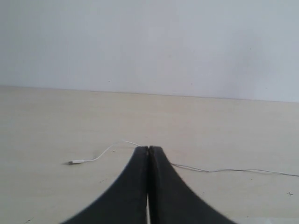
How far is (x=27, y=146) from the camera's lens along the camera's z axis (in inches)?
17.68

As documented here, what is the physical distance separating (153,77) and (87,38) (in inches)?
8.76

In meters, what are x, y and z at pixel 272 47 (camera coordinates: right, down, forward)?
(0.364, -0.160, 0.684)

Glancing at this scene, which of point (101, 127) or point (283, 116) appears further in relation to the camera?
point (283, 116)

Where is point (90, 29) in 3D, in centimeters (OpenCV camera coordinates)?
(-15.7, -19.7, 62.8)

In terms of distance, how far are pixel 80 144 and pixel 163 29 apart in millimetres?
379

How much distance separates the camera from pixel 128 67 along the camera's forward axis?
68.5 cm

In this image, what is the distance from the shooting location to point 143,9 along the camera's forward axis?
24.14 inches

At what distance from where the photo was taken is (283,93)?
2.493ft

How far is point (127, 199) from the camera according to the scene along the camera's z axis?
70mm

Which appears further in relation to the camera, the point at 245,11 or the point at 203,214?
the point at 245,11

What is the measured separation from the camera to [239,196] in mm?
380

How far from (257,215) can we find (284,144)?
0.244m

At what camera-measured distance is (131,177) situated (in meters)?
0.085

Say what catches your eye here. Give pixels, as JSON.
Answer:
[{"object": "cable", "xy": [210, 170]}]

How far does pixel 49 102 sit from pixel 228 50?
0.528 metres

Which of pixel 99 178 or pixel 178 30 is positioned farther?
pixel 178 30

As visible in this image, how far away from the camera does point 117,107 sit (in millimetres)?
632
